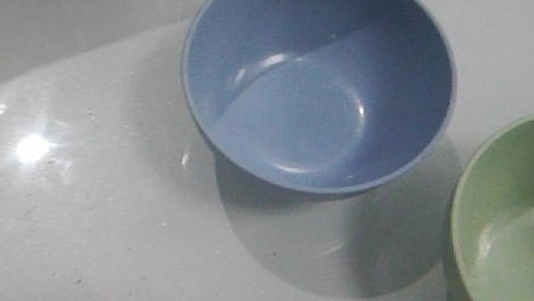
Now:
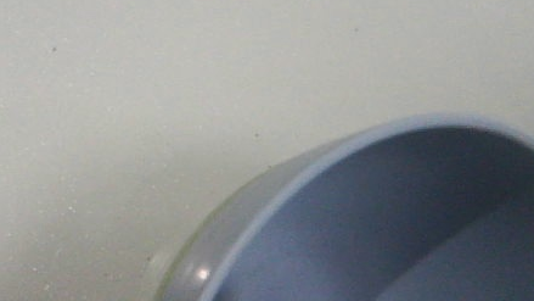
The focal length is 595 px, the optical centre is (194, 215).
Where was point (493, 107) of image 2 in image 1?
out of view
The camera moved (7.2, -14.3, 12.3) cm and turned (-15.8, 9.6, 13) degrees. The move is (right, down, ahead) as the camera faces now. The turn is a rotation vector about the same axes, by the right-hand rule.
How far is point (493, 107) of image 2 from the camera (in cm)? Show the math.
Match in image 1: out of view, so can't triangulate
Estimated depth ≈ 22.8 cm
